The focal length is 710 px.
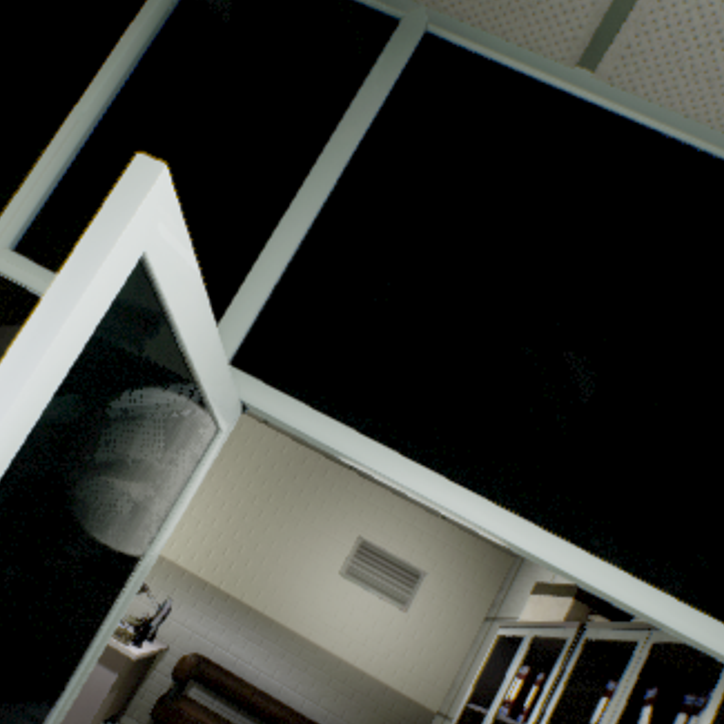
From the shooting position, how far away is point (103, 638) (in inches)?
63.0

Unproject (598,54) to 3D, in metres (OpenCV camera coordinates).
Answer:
(0.61, -0.81, 2.28)

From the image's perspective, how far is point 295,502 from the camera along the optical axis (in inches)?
279

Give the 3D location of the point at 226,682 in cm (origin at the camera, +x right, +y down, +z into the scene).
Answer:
(-127, 303, 623)

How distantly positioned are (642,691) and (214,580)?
464 centimetres

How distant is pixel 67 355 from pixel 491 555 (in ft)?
22.1

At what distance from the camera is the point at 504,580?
705 centimetres

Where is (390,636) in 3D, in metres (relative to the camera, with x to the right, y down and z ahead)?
(0.27, 2.68, 6.75)

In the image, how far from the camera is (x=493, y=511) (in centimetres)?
184

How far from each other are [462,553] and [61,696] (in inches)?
235

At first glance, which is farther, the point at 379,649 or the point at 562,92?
the point at 379,649

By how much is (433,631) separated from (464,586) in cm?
54

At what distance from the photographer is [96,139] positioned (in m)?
2.10

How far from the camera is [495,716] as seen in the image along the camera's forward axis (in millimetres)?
3544

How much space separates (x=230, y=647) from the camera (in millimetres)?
6486

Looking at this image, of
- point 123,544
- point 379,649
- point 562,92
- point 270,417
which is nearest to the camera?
point 123,544

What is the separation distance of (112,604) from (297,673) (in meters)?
5.44

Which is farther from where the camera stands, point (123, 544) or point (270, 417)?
point (270, 417)

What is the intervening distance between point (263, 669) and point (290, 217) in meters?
5.59

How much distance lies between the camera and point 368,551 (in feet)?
23.0

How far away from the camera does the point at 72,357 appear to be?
3.09ft

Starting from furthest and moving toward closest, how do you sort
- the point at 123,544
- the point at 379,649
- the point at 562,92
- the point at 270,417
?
the point at 379,649
the point at 562,92
the point at 270,417
the point at 123,544
